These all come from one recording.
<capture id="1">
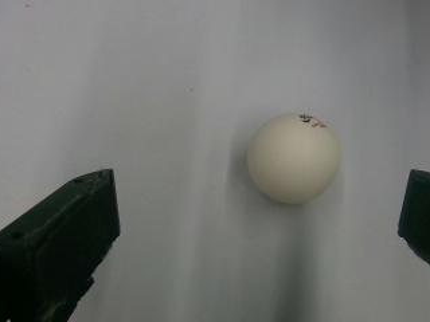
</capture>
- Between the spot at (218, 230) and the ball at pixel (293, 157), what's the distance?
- 5.8 cm
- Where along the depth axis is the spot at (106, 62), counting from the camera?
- 18.1 cm
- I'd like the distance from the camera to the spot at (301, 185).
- 11.5 cm
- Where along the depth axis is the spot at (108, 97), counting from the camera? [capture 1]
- 17.5 cm
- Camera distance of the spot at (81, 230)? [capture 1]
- 7.2 cm
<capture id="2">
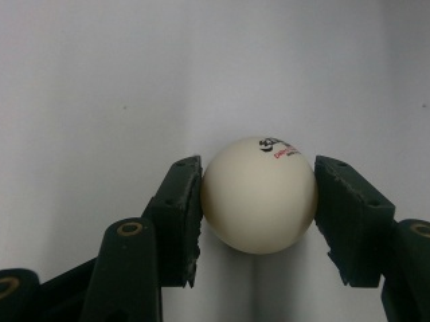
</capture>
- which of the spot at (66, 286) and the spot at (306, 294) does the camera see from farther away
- the spot at (306, 294)
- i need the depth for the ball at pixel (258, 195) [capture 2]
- 7.2 cm
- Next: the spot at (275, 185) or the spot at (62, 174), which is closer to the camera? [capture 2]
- the spot at (275, 185)
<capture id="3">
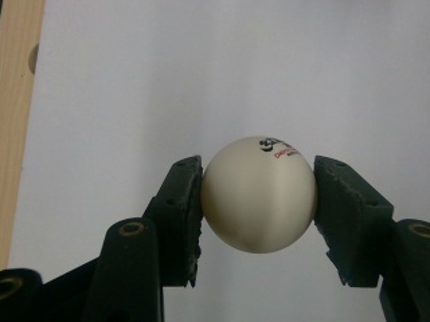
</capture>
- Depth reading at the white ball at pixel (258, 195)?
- 7.5 cm
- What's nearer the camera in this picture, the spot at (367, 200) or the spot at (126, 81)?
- the spot at (367, 200)
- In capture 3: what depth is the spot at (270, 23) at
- 30.0 cm
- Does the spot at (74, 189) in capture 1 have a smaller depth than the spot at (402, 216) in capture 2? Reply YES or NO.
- YES
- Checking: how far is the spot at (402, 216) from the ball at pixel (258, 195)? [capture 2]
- 8.1 cm
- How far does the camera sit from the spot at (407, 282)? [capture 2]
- 5.5 cm
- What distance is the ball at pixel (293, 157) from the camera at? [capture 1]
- 11.2 cm
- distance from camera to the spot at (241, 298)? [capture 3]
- 28.1 cm
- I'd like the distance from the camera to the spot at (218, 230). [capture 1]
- 14.7 cm
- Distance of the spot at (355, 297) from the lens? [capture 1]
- 13.1 cm
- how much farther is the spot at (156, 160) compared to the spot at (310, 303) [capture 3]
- 5.9 cm
